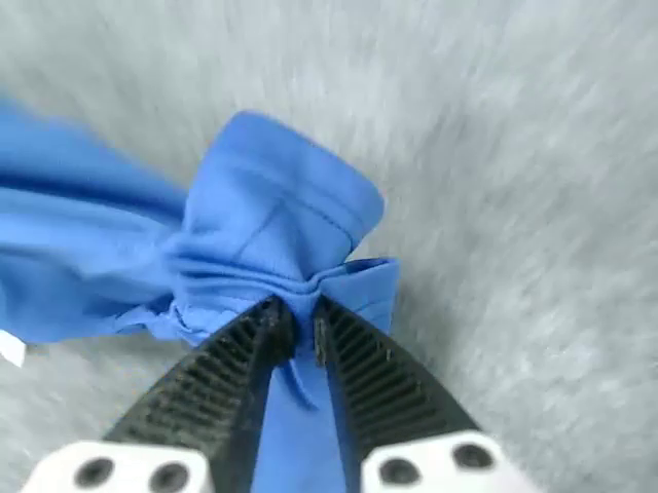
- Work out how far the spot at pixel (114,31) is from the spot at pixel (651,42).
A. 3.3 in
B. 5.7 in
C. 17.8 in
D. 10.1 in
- D
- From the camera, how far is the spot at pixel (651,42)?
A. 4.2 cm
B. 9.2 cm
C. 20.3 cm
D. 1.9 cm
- C
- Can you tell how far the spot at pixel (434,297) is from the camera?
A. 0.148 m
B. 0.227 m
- B
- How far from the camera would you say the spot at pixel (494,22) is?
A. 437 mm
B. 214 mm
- B
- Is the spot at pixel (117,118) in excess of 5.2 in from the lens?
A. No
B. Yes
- B
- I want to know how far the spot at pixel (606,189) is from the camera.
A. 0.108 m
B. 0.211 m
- B
